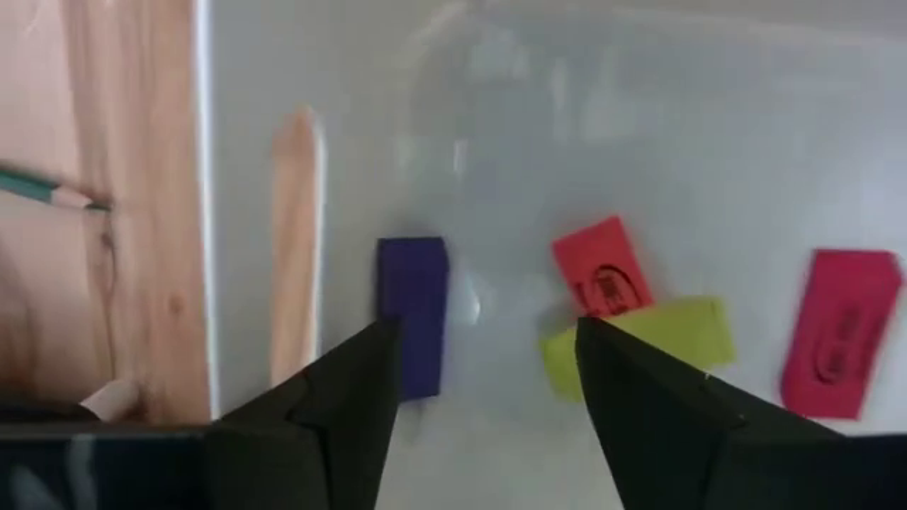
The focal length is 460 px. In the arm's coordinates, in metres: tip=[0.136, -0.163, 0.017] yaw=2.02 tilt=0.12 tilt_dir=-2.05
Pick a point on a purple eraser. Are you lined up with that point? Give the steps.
Purple eraser: at (413, 312)
Going straight down, the gripper lands at: (497, 298)
Gap right in the picture ≈ -0.025 m
Gap up in the picture ≈ -0.004 m
Picture right, in the arm's axes = (cos(yaw), sin(yaw)) = (cos(2.02), sin(2.02)) = (-0.434, 0.901)
Picture up, in the arm's axes = (-sin(yaw), cos(yaw)) = (-0.901, -0.434)
Move = gap right × picture right + gap up × picture up = -0.025 × (-0.434, 0.901) + (-0.004) × (-0.901, -0.434) = (0.014, -0.021) m
Target = tip + move = (0.136, -0.163) + (0.014, -0.021) = (0.150, -0.184) m
Distance to move = √(0.014² + (-0.021)²) = 0.025 m
Lined up (within 0.02 m)? 0.025 ≥ 0.02, so no
